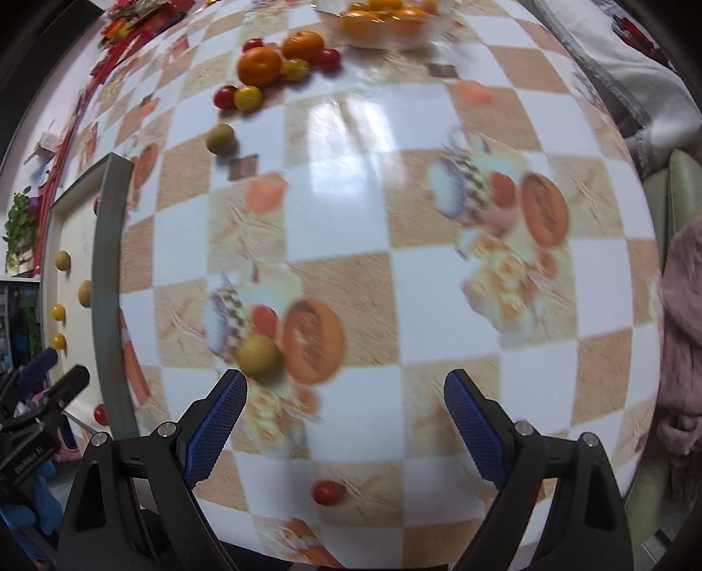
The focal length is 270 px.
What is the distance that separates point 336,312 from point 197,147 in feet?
0.611

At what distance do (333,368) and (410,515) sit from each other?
130 millimetres

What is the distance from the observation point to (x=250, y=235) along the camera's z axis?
170mm

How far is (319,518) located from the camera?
158 millimetres

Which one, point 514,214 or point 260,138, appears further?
point 260,138

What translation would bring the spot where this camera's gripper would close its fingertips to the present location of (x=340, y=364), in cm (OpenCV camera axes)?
(-0.3, 0.2, 3.0)

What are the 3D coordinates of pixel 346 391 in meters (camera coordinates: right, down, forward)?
(0.001, 0.056, 0.158)

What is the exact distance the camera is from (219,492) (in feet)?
0.574

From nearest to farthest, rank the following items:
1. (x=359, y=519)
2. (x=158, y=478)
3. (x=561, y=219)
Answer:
1. (x=158, y=478)
2. (x=561, y=219)
3. (x=359, y=519)

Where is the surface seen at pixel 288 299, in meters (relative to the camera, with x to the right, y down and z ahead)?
(-0.034, 0.000, 0.165)

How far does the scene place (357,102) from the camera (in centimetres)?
15.9

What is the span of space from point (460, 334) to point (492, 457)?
0.091 m

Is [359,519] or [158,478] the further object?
[359,519]

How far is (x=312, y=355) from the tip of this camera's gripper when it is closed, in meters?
0.039

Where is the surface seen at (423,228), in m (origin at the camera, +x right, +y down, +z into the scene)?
(0.046, -0.042, 0.151)

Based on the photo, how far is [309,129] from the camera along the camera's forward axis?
6.49 inches

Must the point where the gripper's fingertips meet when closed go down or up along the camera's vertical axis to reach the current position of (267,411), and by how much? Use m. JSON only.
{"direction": "down", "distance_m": 0.039}

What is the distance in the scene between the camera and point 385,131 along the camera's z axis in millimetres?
156

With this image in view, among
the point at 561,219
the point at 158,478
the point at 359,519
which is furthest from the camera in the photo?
the point at 359,519

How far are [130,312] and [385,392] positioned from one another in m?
0.230

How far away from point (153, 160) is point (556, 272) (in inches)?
13.94

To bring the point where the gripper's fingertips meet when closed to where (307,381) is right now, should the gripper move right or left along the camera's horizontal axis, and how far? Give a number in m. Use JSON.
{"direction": "left", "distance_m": 0.024}

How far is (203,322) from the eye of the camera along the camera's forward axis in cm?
17.6

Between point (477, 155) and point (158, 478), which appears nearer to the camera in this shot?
point (158, 478)

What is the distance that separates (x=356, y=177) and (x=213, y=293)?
12.4 cm

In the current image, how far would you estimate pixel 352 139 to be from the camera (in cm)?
15.9

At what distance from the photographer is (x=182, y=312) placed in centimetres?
18.0
